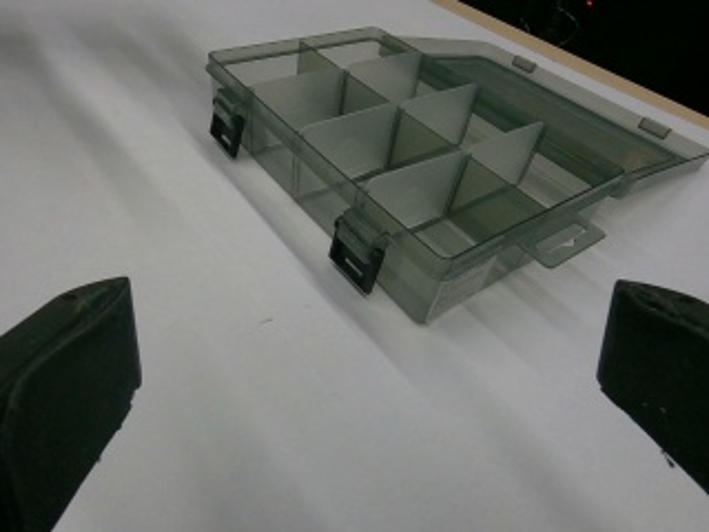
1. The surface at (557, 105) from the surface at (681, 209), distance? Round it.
0.13 m.
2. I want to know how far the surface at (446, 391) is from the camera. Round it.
0.19 m.
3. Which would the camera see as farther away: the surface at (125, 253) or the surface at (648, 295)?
The surface at (125, 253).
